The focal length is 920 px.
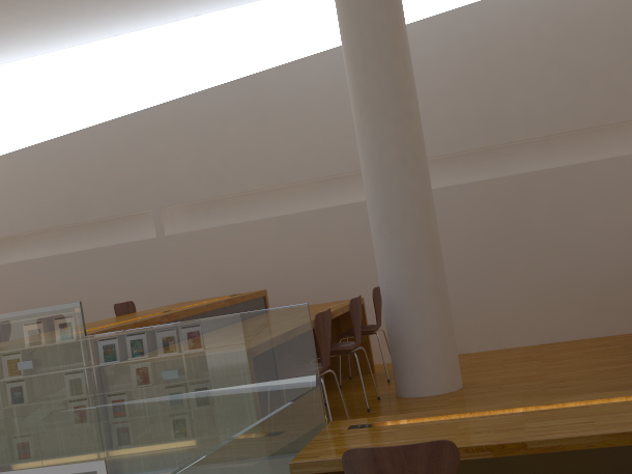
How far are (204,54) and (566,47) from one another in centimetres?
306

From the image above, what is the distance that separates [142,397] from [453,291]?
3.92m

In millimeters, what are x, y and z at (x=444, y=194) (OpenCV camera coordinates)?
(1054, -346, 7666)

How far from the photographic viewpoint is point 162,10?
786 cm

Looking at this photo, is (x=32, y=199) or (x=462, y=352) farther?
(x=32, y=199)

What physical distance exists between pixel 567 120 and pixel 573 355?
1936mm

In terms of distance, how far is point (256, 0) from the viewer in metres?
7.98

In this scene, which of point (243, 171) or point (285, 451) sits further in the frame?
point (243, 171)

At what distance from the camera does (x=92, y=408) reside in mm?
4307

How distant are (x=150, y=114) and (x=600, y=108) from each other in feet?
12.4

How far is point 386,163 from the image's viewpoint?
585 centimetres

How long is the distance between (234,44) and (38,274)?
280cm

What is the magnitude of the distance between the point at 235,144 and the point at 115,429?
4141 millimetres

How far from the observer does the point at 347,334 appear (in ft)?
22.1

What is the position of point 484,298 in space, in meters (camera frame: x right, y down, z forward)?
(1.37, 0.50, 7.60)

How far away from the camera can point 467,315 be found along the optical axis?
7.63 meters

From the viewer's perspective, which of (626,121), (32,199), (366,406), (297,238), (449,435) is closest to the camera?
(449,435)

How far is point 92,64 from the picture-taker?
8465mm

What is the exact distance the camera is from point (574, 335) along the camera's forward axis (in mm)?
7455

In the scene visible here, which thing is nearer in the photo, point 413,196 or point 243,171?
point 413,196

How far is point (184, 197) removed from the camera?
816 cm

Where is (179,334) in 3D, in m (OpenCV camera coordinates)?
(-0.64, 0.45, 4.24)

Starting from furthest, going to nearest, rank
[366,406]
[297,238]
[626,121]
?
[297,238]
[626,121]
[366,406]
